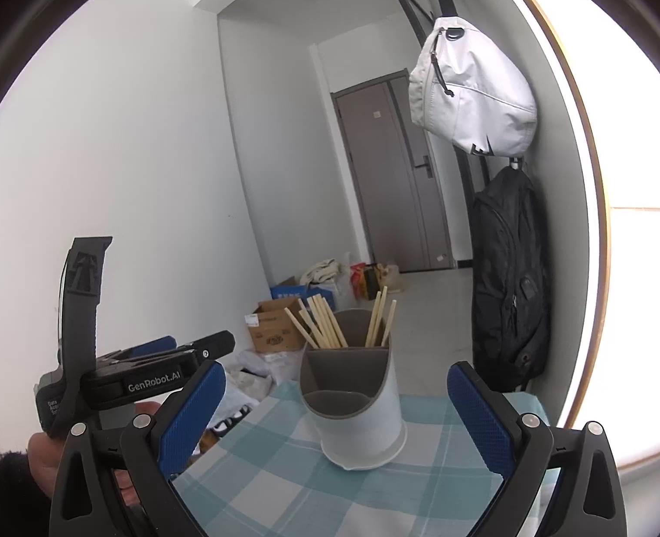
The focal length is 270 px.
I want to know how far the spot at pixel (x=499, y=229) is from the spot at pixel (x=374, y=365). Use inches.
About 12.0 in.
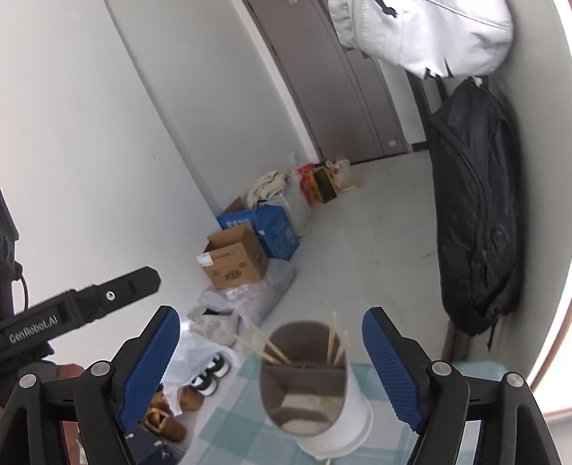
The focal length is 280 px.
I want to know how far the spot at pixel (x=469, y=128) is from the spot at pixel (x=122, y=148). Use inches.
About 48.9 in.
